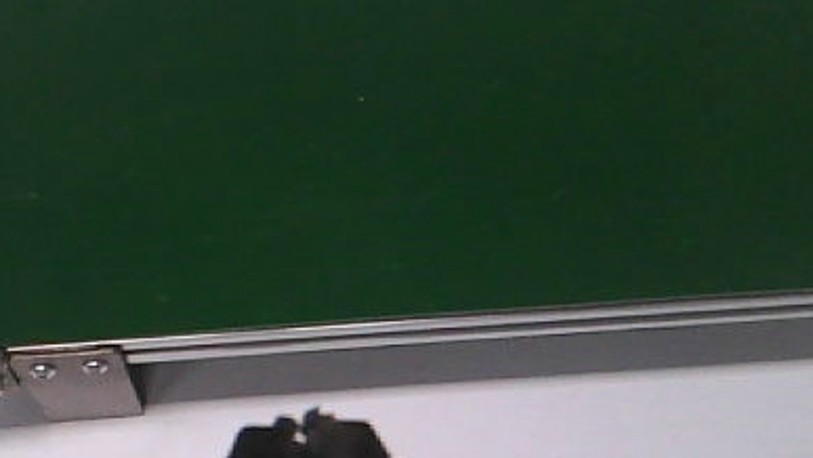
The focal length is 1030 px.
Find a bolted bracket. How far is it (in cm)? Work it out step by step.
Pixel: (74, 381)
Edge pixels: (19, 383), (133, 383)
Size in the image = 133 - 19 = 114 px
Real size ~ 3.6 cm
Depth = focal length * real size / size in the image = 1030 * 3.6 / 114 = 32.5 cm
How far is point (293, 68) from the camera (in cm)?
35.0
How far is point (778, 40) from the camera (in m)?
0.358
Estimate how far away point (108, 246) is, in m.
0.321
